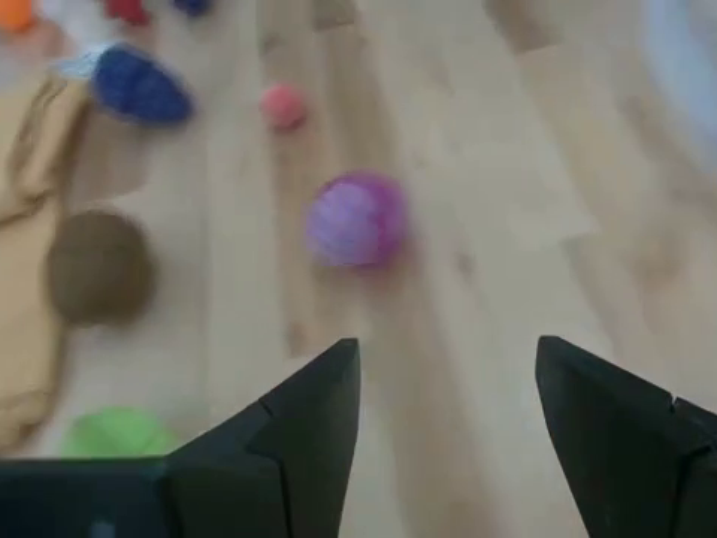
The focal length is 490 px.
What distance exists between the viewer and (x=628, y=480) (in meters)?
0.067

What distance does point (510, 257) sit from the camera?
0.253 meters

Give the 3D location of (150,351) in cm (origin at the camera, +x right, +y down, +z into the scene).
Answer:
(-11.3, 4.5, 27.6)

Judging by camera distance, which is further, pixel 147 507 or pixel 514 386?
pixel 514 386

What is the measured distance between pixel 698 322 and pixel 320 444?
0.218 meters

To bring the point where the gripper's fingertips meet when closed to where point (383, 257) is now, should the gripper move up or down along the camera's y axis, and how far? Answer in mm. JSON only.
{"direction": "up", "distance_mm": 25}

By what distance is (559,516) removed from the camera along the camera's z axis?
7.57 inches

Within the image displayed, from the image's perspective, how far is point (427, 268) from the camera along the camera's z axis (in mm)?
261

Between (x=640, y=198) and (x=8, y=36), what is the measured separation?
1.814ft

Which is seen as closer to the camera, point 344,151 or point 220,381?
point 220,381

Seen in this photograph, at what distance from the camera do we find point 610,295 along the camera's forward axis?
0.758 feet

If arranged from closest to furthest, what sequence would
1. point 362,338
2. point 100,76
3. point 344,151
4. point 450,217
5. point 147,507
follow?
point 147,507 < point 362,338 < point 450,217 < point 344,151 < point 100,76

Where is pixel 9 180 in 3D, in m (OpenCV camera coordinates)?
(-0.220, -0.056, 0.328)

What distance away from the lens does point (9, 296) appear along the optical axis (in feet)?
1.003

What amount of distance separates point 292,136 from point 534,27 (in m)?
0.187

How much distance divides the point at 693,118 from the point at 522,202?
116mm

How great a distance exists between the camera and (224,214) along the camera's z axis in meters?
0.312

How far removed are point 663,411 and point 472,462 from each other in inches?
6.27

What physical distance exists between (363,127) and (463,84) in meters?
0.074

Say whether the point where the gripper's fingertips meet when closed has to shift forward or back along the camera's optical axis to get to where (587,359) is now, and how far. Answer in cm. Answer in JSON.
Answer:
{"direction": "back", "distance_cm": 1.9}

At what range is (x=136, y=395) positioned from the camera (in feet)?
0.870

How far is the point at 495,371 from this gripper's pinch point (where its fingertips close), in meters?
0.131

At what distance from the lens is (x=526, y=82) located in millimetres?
310

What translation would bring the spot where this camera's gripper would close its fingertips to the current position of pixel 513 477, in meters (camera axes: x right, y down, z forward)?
(0.046, 0.071, 0.096)

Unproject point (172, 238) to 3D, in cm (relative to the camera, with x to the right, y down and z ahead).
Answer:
(-11.4, -1.9, 31.3)

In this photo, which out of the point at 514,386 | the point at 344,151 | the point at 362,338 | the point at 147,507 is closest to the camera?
the point at 147,507

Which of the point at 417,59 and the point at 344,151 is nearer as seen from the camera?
the point at 344,151
